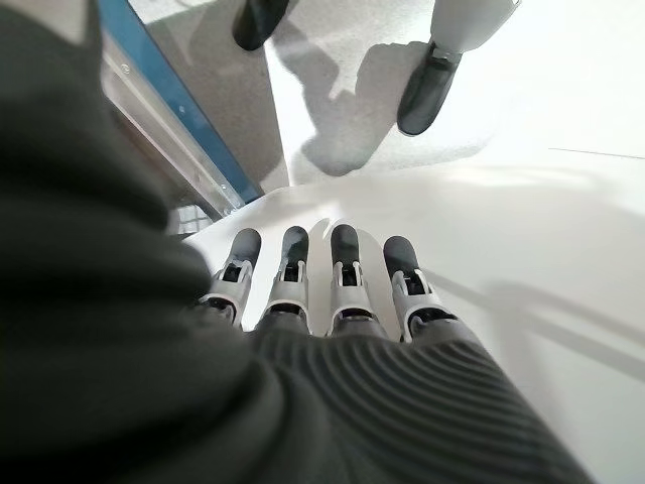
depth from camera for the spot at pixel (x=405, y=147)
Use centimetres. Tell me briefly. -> The z-distance from the camera to the spot at pixel (x=405, y=147) is 53.9 centimeters.
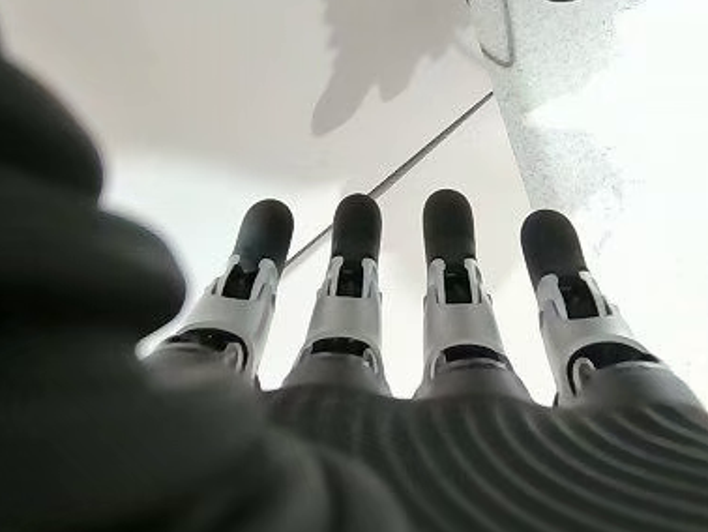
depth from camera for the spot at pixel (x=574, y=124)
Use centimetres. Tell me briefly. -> The z-distance from the camera to the spot at pixel (x=574, y=124) is 57.5 centimeters.
